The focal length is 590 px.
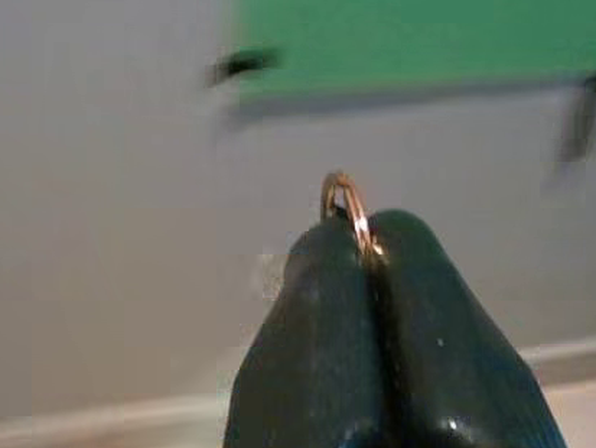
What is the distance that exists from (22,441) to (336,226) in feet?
2.96

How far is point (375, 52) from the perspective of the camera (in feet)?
1.49

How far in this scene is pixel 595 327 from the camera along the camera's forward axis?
33.50 inches

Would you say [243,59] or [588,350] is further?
[588,350]

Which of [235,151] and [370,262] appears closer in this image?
[370,262]

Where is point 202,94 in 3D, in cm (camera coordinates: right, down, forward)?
(-7.6, -10.3, 46.1)

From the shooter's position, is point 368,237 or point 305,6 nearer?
point 368,237

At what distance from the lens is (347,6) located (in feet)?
1.38

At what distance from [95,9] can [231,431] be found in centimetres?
40.4

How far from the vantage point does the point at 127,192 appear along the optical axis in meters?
0.53

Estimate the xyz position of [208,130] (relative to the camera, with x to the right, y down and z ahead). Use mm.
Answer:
(-75, -78, 489)

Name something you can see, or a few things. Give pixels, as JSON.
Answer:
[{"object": "gold key ring", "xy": [348, 192]}]

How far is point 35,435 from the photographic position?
33.20 inches

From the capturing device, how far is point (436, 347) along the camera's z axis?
2.49 inches

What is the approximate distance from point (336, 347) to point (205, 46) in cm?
40.3

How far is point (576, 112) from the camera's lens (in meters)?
0.54

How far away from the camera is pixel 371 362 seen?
0.206 ft
